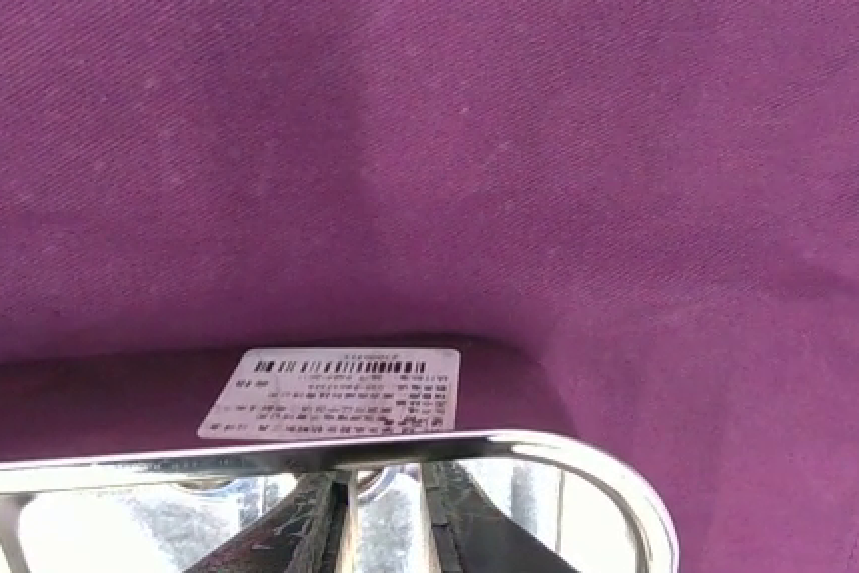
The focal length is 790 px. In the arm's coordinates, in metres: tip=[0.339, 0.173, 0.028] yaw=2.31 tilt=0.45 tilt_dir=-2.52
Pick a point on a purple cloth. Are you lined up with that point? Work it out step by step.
Purple cloth: pixel (656, 130)
Spot straight below the gripper: (387, 435)
Error right in the picture ≈ 0.046 m
Error up in the picture ≈ 0.059 m
Picture right, in the arm's axes = (cos(yaw), sin(yaw)) = (cos(2.31), sin(2.31)) = (-0.674, 0.739)
Picture up, in the arm's axes = (-sin(yaw), cos(yaw)) = (-0.739, -0.674)
Move = error right · picture right + error up · picture up = 0.046 · (-0.674, 0.739) + 0.059 · (-0.739, -0.674) = (-0.075, -0.006) m
Target = tip + move = (0.339, 0.173) + (-0.075, -0.006) = (0.264, 0.167) m
Distance to move = √((-0.075)² + (-0.006)²) = 0.075 m
Lined up (within 0.02 m)? 0.075 ≥ 0.02, so no
